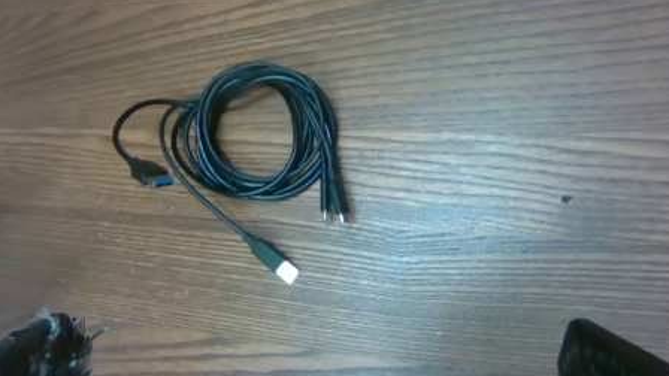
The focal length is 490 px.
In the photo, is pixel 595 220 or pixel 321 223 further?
pixel 321 223

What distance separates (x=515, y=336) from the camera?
0.327 meters

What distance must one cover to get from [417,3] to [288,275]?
0.769 feet

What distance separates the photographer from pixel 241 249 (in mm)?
384

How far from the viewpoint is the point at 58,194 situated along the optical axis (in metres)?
0.435

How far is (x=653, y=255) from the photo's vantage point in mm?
314

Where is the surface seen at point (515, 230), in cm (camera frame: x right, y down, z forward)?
(12.5, 2.9, 33.6)

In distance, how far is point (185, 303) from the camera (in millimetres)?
389

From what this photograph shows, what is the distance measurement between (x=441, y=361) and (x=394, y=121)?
0.571 ft

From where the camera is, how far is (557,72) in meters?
0.344

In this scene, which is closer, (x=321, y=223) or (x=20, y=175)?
(x=321, y=223)

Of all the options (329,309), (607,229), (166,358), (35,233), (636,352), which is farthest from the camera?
(35,233)

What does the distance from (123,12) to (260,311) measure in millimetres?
307

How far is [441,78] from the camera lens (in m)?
0.364

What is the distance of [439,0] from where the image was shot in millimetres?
373

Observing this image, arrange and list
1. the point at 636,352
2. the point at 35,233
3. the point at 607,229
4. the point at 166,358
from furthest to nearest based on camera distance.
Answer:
the point at 35,233 > the point at 166,358 > the point at 607,229 > the point at 636,352

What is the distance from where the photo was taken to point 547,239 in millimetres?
331

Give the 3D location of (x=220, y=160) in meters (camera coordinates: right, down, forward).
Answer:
(-0.091, -0.022, 0.383)

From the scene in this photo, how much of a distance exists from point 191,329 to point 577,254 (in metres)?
0.288

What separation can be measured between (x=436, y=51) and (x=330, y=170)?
0.123 meters

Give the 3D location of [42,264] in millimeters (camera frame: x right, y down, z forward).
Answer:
(-260, 68, 428)

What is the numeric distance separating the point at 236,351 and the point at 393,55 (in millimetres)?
258

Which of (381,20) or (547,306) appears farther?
(381,20)
